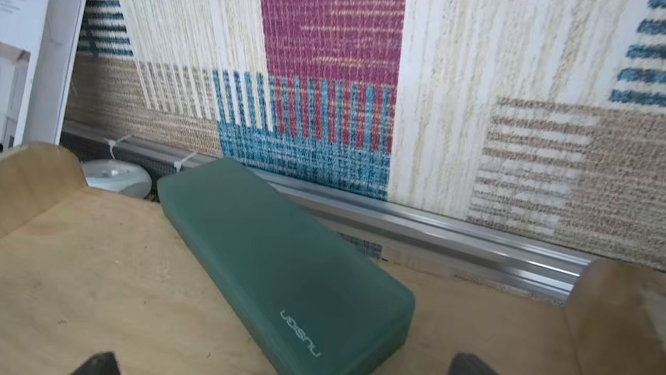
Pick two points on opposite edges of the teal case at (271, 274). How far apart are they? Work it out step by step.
Real size ≈ 7.3 cm
Edges: (230, 304), (332, 232)
Apparent size = √((332 - 230)² + (304 - 232)²) = 125 px
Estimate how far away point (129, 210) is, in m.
0.290
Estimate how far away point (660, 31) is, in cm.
21.3
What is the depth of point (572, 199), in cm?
28.1
